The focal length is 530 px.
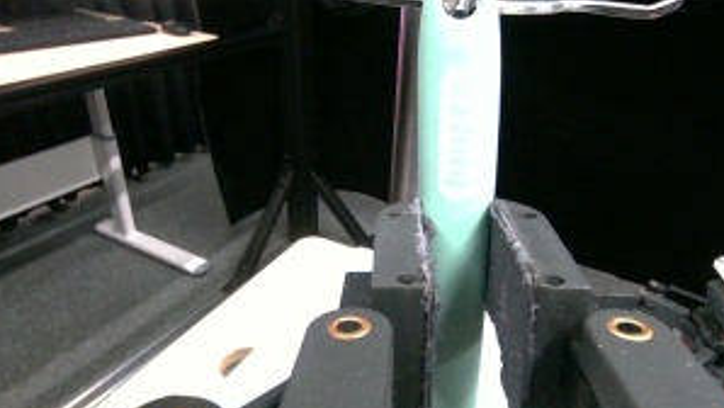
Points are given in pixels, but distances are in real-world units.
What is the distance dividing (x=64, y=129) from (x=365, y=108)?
41.62 inches

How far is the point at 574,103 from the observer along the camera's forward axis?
1.415 meters

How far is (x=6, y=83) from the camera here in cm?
107.3

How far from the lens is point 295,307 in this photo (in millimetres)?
628

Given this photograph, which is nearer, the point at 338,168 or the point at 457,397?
the point at 457,397

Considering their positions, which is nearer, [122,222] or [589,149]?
[589,149]

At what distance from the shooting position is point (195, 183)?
97.10 inches

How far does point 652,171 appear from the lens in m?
1.391

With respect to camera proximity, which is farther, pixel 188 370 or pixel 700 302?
pixel 188 370

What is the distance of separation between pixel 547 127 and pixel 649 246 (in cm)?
46.9

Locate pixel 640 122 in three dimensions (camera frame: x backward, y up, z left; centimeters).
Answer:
(-135.2, 21.9, -74.8)

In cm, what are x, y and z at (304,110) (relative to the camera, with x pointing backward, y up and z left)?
(-155.8, 27.1, 16.1)

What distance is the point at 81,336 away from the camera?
1597 millimetres

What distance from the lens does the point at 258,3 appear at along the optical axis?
5.698 feet

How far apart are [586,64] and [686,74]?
244mm

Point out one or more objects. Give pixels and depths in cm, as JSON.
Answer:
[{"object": "handle", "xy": [455, 125], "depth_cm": 9.5}]

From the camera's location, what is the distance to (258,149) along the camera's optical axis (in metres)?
1.940

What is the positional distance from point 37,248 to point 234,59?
997 millimetres
